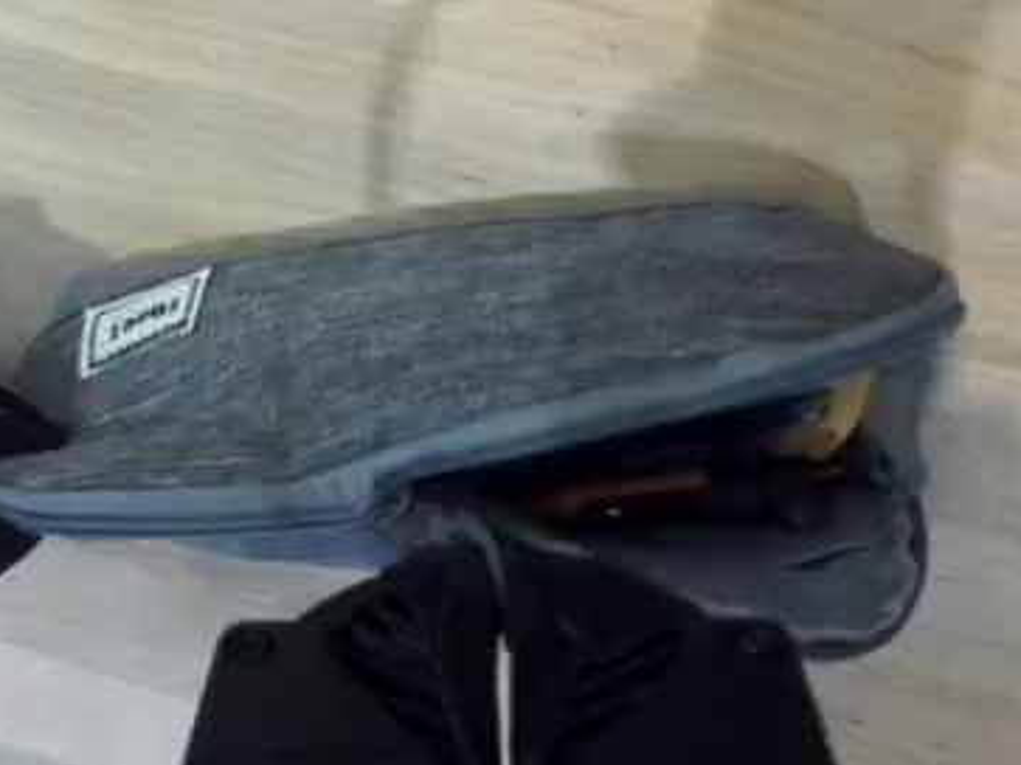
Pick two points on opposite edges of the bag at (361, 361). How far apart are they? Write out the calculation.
Physical span ≈ 21.8 cm
Opposite edges: (56, 313), (914, 448)
Span in the image = √((914 - 56)² + (448 - 313)²) = 869 px
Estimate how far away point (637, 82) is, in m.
0.25
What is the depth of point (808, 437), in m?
0.24
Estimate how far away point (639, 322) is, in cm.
22.2
